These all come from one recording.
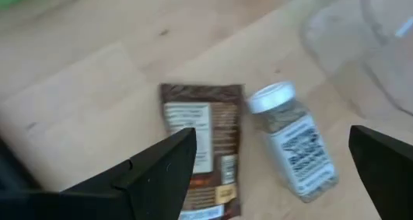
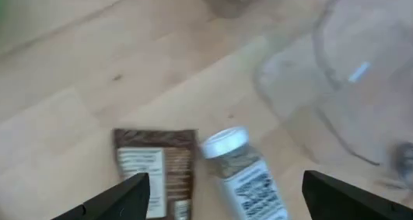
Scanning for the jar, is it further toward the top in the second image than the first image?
no
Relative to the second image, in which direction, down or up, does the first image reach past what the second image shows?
down
